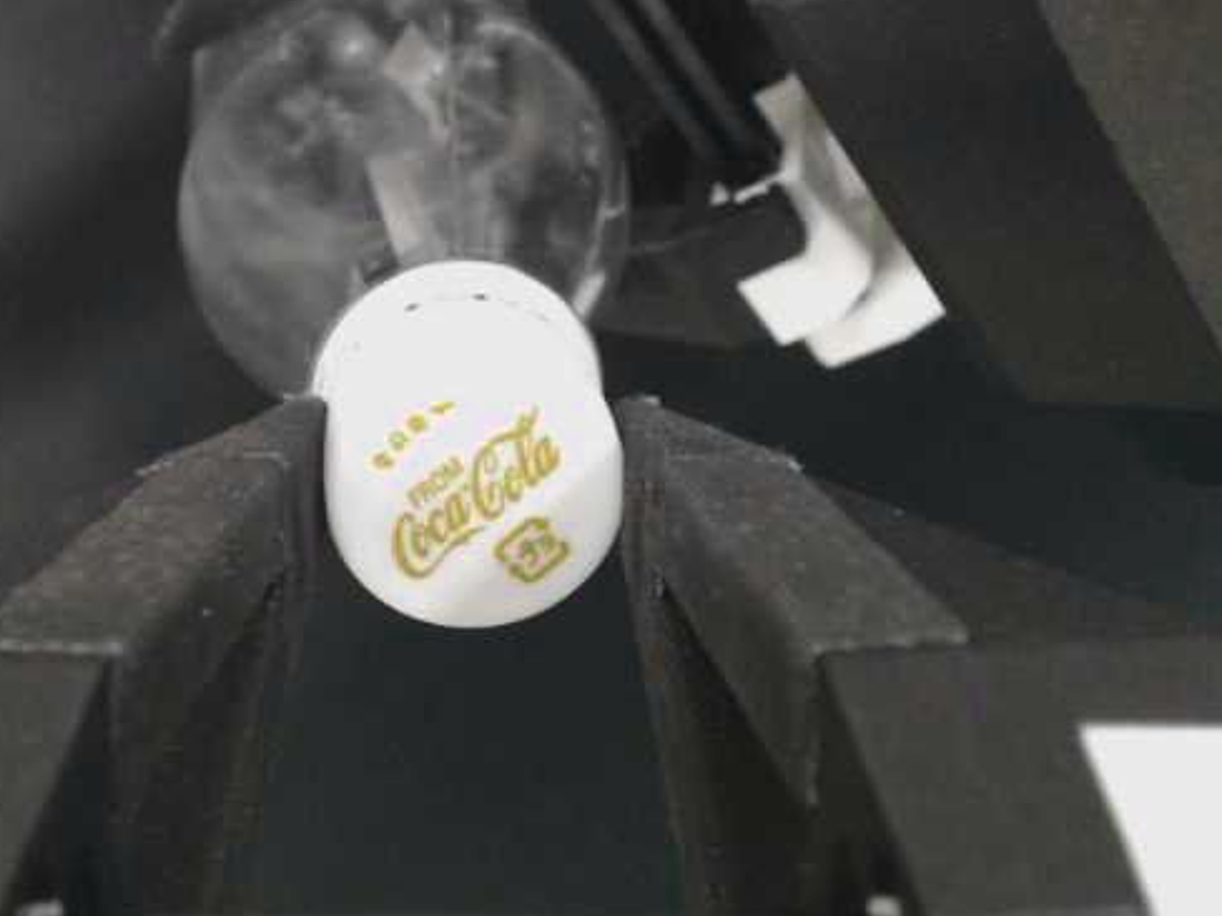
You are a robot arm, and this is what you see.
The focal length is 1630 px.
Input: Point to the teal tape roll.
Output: Not in view.
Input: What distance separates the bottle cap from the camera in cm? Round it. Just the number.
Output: 15
